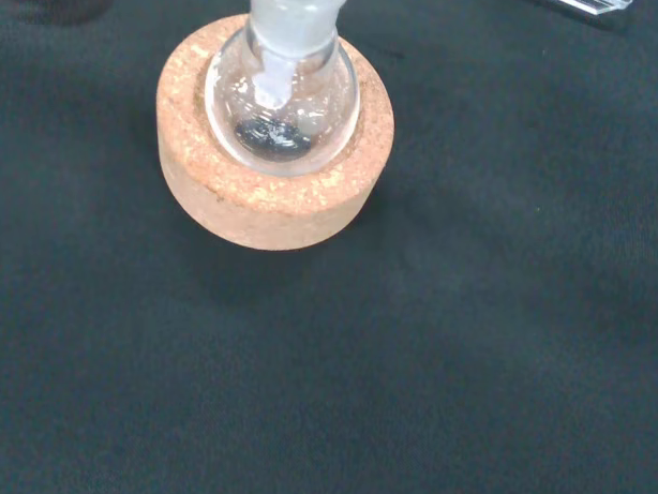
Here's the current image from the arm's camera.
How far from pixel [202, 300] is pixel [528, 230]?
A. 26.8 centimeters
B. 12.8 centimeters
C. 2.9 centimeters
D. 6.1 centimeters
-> B. 12.8 centimeters
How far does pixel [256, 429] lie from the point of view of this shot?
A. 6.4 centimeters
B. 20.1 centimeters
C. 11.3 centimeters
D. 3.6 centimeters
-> B. 20.1 centimeters
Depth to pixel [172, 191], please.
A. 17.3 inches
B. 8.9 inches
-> B. 8.9 inches
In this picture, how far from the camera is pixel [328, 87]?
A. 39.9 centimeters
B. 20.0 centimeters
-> B. 20.0 centimeters
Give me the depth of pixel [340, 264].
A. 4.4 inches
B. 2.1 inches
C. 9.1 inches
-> C. 9.1 inches
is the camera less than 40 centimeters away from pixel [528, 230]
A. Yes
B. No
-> A. Yes
